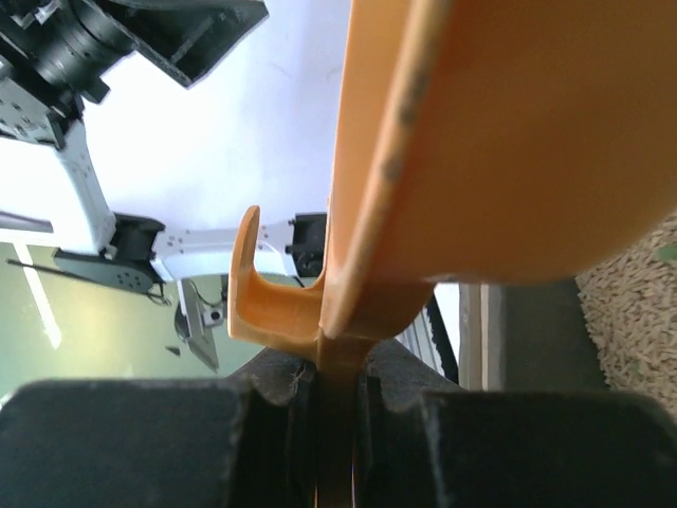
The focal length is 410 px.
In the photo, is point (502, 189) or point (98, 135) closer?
point (502, 189)

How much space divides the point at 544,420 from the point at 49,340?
171.5cm

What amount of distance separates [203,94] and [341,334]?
0.764 metres

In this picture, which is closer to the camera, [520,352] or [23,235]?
[520,352]

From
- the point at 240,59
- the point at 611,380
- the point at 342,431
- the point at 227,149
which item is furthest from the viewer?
the point at 227,149

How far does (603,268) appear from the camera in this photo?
0.170 m

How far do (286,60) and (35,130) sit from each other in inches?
17.32

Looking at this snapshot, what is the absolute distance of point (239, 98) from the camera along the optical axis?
0.747m

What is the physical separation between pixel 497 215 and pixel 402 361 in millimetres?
43

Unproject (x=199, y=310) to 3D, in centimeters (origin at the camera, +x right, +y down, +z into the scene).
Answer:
(-34.8, 13.8, 100.8)

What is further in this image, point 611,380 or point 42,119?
point 42,119

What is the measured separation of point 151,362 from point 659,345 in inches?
61.70

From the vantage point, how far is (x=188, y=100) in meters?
0.744

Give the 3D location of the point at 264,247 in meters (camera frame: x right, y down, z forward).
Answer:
(-0.102, -0.009, 0.547)

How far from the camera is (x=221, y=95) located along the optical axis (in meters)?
0.743

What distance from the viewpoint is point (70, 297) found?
1362 millimetres

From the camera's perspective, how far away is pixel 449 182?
0.056m

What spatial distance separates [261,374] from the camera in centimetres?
8.3

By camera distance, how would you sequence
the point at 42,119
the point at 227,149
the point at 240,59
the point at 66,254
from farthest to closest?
the point at 227,149 → the point at 240,59 → the point at 66,254 → the point at 42,119

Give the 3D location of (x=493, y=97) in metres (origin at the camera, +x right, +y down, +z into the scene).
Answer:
(0.018, -0.018, 0.049)

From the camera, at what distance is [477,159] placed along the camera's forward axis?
54mm

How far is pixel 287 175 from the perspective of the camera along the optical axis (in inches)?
33.37

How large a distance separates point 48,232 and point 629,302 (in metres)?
1.031
